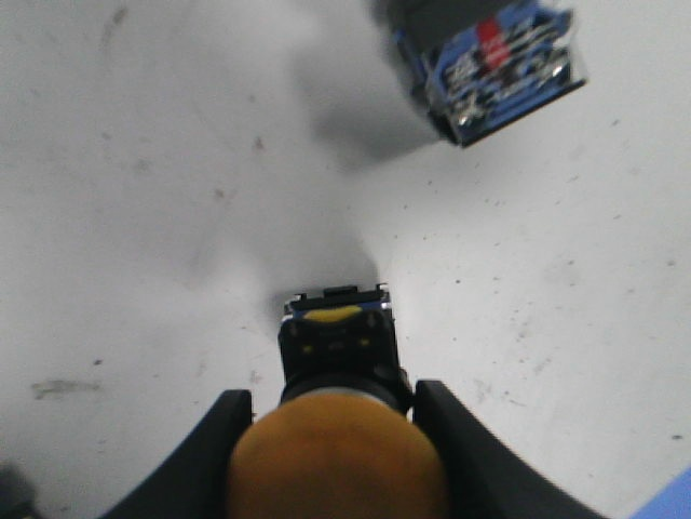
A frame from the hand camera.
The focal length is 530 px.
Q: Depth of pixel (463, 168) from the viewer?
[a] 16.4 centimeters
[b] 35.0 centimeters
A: a
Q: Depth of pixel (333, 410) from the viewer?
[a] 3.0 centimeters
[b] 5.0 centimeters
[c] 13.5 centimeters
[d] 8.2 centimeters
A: d
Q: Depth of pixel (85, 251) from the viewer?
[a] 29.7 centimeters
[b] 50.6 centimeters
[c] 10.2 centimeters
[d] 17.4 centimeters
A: d
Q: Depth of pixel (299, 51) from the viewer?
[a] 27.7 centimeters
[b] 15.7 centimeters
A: b
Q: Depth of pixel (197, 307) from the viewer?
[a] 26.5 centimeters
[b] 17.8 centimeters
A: b
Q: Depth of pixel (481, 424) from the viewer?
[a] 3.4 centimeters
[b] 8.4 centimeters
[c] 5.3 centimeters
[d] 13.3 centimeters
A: b
